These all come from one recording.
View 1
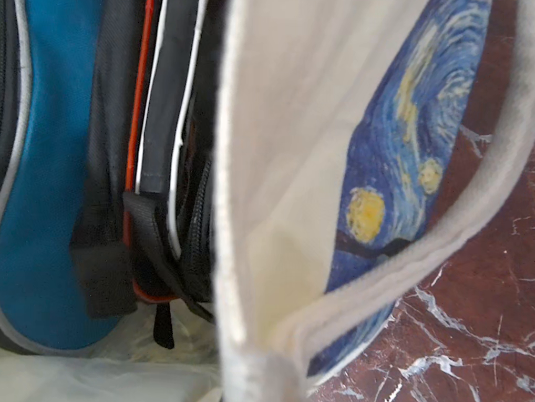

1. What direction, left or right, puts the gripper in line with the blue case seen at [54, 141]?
Left
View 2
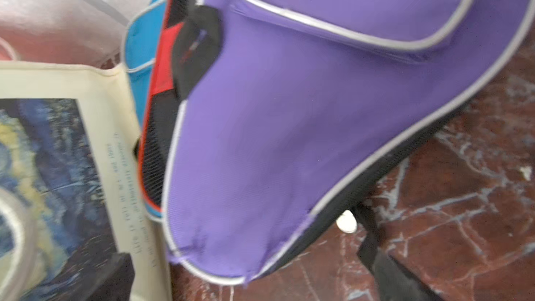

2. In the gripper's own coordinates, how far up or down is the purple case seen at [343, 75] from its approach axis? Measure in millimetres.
Up by 46 mm
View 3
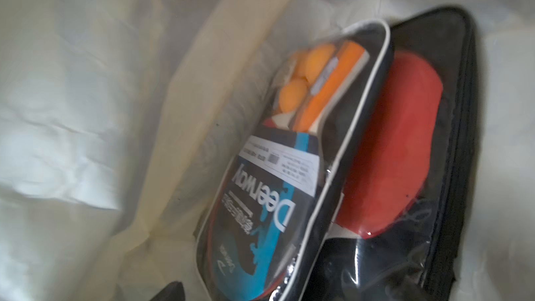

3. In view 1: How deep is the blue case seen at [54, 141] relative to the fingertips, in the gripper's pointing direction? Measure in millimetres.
91 mm
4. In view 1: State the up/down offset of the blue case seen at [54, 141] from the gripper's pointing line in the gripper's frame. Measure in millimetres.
Up by 32 mm
